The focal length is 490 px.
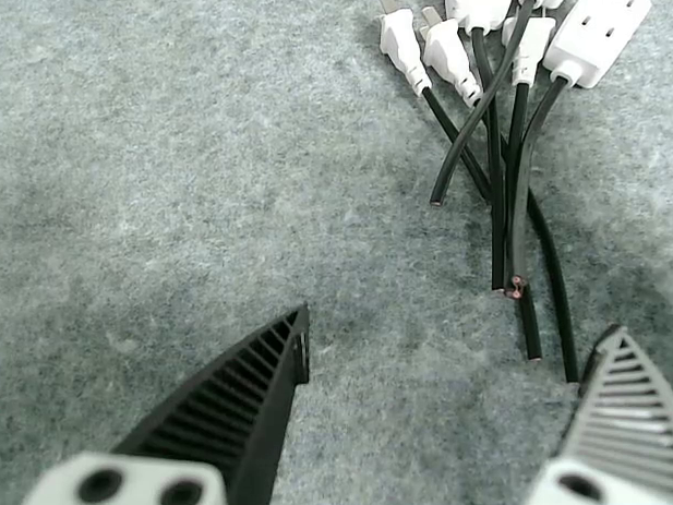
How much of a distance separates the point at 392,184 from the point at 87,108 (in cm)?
14.6

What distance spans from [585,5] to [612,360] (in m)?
0.189

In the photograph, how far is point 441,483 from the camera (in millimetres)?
172

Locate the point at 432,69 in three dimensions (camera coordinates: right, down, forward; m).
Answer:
(0.046, -0.087, 0.236)

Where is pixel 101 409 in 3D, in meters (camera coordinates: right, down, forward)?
(-0.085, 0.057, 0.180)

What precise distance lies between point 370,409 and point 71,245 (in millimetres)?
138

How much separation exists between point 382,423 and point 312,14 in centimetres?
19.9

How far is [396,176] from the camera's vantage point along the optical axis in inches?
8.49

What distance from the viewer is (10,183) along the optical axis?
216 mm

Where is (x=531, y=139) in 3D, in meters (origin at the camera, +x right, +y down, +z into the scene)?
(0.083, -0.048, 0.210)

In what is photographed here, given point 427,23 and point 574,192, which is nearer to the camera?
point 574,192

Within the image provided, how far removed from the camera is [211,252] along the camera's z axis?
0.665 feet

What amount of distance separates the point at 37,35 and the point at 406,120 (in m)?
0.191

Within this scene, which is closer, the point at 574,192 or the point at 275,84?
the point at 574,192

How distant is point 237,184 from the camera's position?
0.706ft

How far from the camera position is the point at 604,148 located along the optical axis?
0.219 m

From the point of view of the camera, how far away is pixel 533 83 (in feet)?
0.762

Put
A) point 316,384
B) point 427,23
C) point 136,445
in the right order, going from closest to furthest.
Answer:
point 136,445
point 316,384
point 427,23

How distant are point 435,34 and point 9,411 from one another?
0.231m

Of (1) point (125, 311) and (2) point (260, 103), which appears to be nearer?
(1) point (125, 311)

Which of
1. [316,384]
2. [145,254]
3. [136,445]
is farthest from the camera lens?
[145,254]

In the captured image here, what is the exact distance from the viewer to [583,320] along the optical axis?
191 mm

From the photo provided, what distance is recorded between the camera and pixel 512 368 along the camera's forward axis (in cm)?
18.4
